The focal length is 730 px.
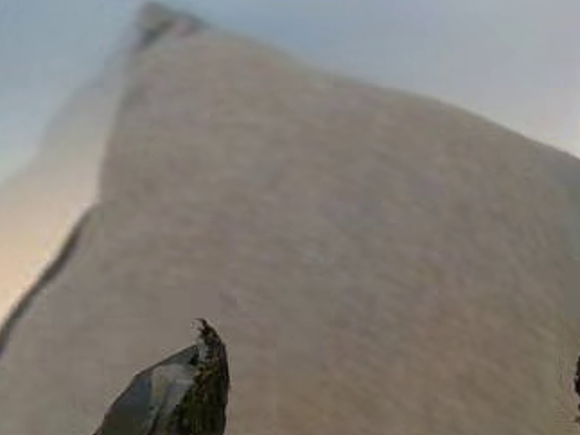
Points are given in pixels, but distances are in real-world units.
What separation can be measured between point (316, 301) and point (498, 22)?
241 mm

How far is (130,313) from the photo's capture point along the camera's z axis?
20.8cm

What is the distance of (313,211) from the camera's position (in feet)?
0.728

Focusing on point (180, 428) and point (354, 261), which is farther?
point (354, 261)

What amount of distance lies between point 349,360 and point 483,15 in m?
0.252

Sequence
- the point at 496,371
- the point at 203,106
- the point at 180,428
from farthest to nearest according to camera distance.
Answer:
1. the point at 203,106
2. the point at 496,371
3. the point at 180,428

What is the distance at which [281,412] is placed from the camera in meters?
0.175

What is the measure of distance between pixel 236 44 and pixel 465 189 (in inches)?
5.91

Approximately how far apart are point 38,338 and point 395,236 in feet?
0.356

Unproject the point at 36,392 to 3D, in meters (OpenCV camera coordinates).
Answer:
(-0.069, 0.048, 0.199)

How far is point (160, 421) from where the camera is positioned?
8.6cm

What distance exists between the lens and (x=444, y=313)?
199 millimetres

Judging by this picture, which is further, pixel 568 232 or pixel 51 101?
pixel 51 101

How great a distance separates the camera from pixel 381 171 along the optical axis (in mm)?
237

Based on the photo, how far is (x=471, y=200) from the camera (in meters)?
0.234

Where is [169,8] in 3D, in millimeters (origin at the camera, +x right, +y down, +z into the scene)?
(-56, -98, 359)

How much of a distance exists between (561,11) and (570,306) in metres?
0.218

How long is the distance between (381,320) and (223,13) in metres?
0.217

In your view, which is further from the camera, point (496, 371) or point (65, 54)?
point (65, 54)

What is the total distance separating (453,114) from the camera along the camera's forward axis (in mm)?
279

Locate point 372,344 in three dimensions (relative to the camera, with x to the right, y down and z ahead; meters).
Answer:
(0.022, 0.034, 0.190)

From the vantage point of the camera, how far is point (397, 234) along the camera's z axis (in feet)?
0.712

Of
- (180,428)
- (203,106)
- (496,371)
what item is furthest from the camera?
(203,106)
